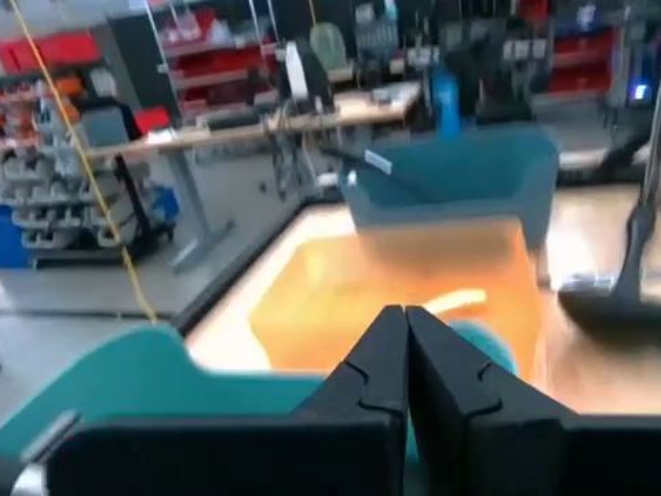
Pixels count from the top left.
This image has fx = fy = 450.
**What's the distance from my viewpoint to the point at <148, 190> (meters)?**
3.70 m

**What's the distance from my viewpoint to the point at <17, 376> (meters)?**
2.25 m

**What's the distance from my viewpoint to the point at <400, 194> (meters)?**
0.68 m

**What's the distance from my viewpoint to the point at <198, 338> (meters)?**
0.53 m

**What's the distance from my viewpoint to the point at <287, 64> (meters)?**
2.91 m

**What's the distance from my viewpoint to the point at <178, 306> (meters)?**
2.59 m

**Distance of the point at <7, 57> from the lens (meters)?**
2.77 m

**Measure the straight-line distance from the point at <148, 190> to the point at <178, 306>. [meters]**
1.49 m

